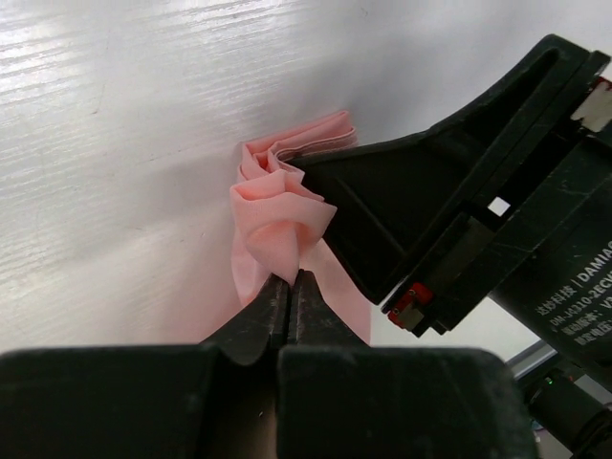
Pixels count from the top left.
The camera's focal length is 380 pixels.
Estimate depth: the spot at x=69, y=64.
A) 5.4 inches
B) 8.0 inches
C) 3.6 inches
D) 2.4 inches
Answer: A
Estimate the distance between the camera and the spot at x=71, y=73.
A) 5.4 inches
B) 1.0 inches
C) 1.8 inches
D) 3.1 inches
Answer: A
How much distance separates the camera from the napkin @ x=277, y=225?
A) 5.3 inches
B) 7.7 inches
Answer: A
